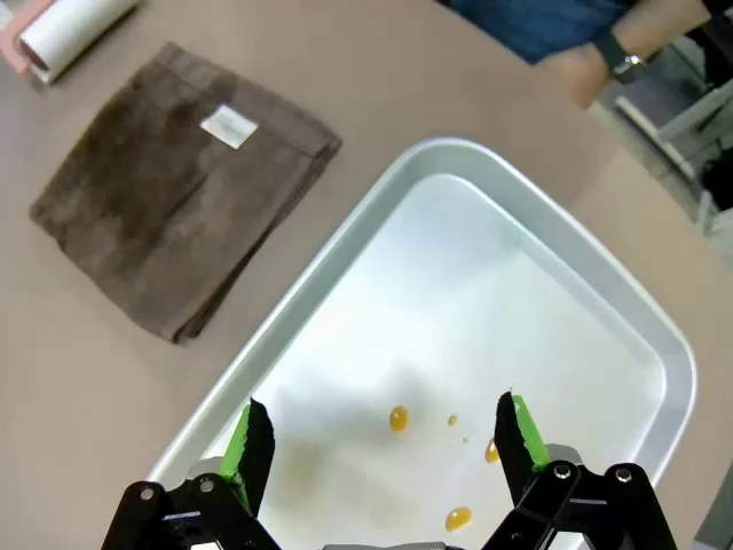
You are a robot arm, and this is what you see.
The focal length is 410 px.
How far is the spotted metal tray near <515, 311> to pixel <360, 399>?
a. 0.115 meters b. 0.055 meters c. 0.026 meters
a. 0.115 meters

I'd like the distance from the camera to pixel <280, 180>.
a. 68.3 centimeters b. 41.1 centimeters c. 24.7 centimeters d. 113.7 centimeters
c. 24.7 centimeters

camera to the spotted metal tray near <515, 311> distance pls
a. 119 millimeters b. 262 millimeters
b. 262 millimeters

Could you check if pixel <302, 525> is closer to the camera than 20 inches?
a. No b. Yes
b. Yes

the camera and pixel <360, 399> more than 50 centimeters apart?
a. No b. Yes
a. No

